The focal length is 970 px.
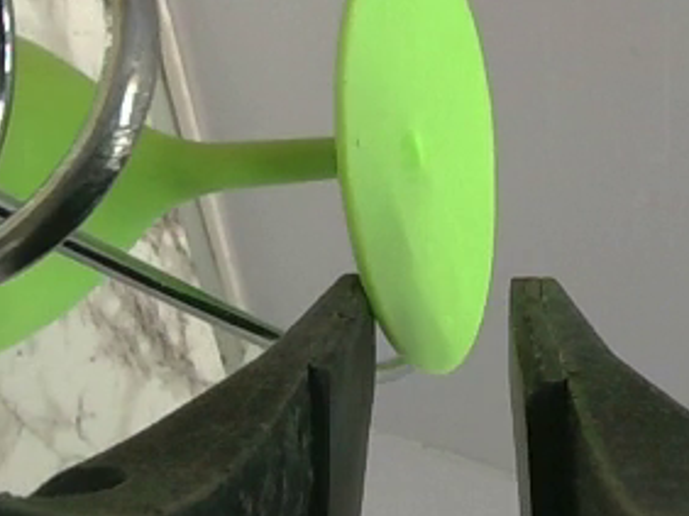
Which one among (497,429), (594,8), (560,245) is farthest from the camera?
(497,429)

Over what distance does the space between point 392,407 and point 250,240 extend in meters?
0.150

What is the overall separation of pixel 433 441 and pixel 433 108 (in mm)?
525

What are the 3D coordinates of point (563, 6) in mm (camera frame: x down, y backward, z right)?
(-118, -436, 102)

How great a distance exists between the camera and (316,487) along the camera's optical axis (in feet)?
0.312

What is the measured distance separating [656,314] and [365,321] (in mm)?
404

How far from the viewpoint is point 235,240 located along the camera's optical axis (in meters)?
0.665

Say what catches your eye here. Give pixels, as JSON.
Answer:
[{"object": "green wine glass", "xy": [416, 169]}]

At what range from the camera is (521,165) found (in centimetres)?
50.0

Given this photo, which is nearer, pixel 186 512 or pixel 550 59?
pixel 186 512

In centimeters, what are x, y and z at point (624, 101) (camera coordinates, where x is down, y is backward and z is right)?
(-7.5, -44.4, 13.4)

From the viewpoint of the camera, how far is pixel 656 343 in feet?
1.681

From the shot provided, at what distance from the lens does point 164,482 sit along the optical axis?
7.7cm

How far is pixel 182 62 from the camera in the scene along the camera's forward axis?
592 millimetres

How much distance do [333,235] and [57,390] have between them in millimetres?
179

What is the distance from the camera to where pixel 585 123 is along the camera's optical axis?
1.523ft

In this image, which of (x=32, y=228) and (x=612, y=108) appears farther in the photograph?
(x=612, y=108)

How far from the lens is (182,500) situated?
0.071 metres
